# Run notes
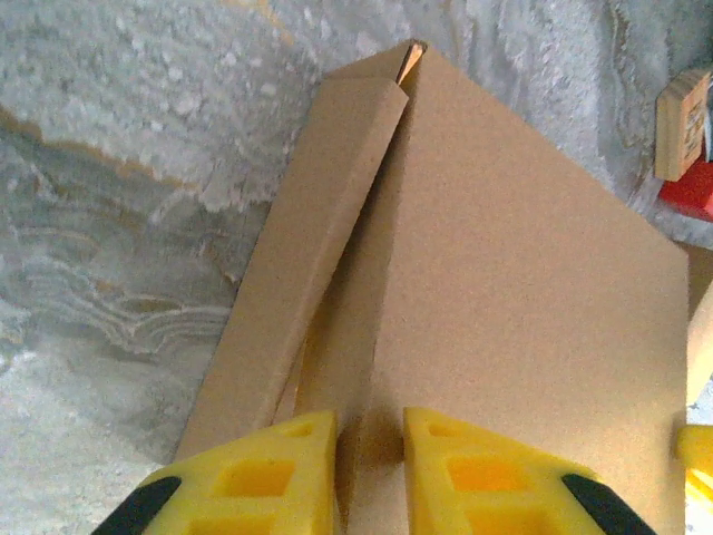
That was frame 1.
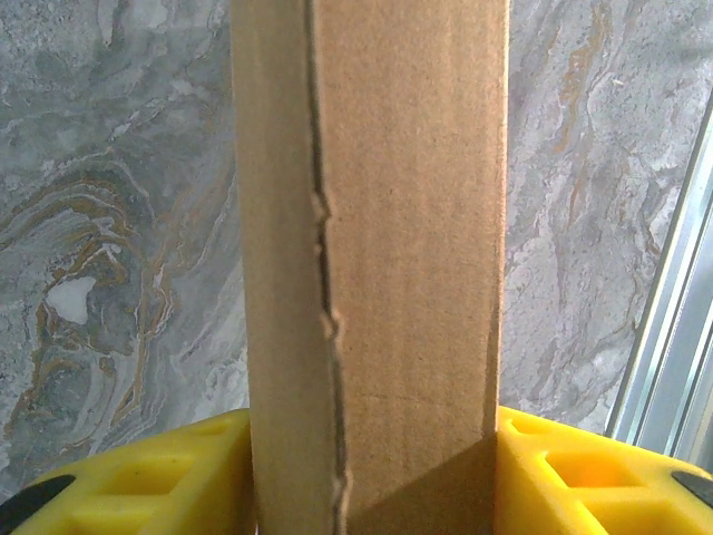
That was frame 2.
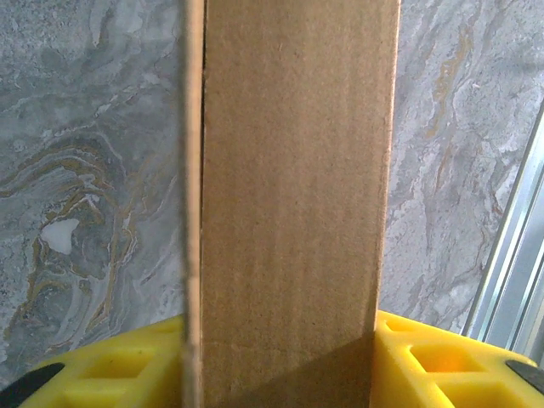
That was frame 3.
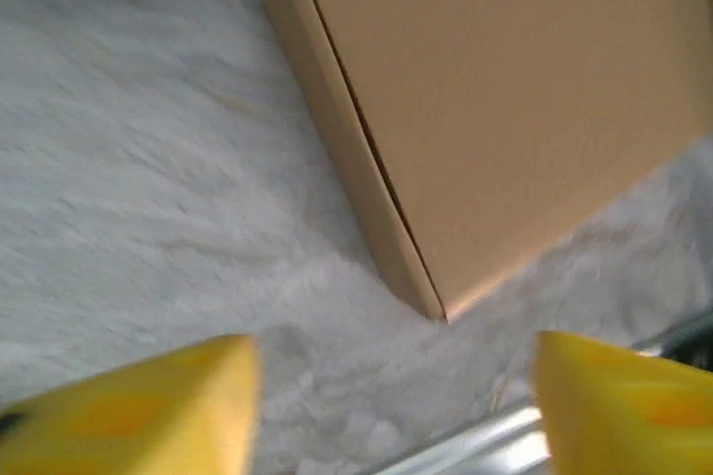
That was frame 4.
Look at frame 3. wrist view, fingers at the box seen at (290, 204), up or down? Up.
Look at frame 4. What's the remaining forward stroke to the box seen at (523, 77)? 13.0 centimeters.
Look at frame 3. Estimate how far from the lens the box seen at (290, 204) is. 6.5 centimeters.
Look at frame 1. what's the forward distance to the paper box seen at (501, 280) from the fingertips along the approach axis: 3.7 centimeters.
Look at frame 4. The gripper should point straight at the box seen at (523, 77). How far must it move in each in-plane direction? 5.2 centimeters to the right, 1.7 centimeters up.
